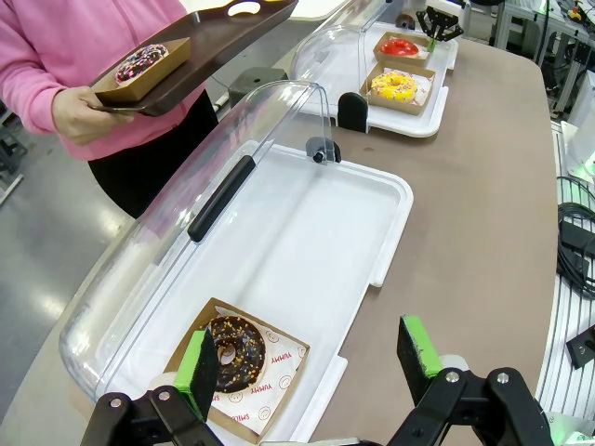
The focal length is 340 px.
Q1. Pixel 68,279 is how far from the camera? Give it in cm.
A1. Somewhere near 157.9 cm.

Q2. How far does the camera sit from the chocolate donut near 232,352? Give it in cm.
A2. That's 37.2 cm.

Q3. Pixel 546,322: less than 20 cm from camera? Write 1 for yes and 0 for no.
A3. 0

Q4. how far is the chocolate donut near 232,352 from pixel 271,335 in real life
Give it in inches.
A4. Approximately 2.0 in.

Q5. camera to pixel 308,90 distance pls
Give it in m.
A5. Depth: 0.385 m.

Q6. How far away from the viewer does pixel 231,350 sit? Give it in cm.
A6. Pixel 231,350 sits about 37.2 cm away.

